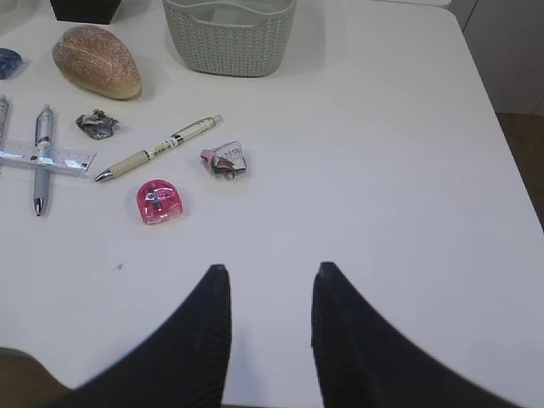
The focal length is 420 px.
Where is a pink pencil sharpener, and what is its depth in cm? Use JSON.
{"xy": [159, 201], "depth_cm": 37.7}
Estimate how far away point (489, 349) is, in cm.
33.2
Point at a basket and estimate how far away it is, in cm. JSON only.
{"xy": [227, 37], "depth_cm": 46.7}
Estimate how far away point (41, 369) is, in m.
0.305
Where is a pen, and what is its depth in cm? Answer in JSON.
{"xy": [138, 159], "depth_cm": 41.9}
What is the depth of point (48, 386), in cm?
29.9
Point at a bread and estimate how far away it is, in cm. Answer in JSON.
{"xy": [91, 57], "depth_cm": 44.3}
